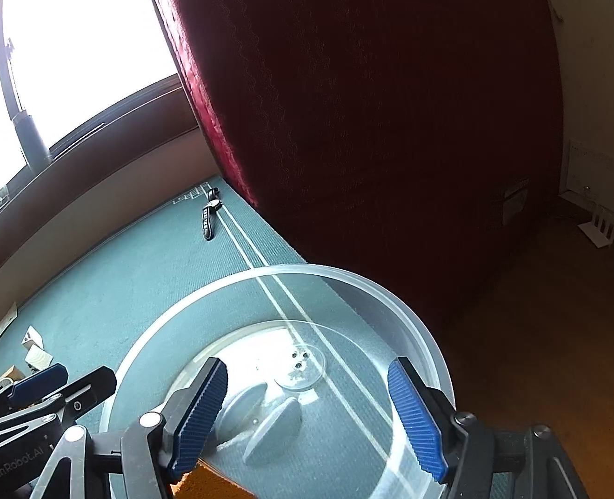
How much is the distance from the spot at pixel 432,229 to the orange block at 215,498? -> 27in
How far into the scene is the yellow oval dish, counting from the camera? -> not visible
